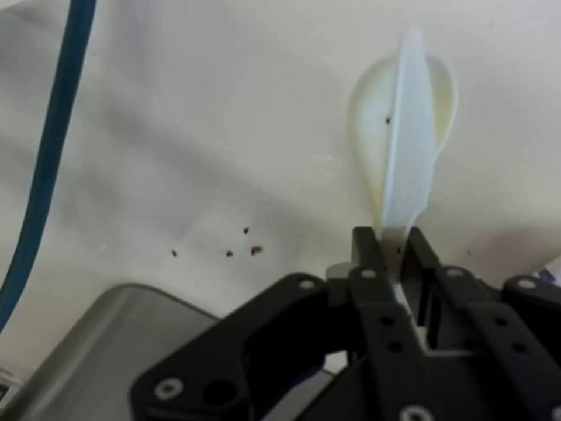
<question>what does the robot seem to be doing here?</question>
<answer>handling plastic cutlery</answer>
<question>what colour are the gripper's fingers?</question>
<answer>black</answer>
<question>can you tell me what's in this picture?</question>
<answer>a black gripper holds a white plastic knife over a pale spoon-shaped utensil on a whitish surface, with small dark crumbs, a blue cable and a grey object nearby.</answer>
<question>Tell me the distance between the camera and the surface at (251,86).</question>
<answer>Approx. 20.1 centimeters.</answer>
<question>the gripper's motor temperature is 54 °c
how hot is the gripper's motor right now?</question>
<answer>the gripper's motor is at 54 °c.</answer>
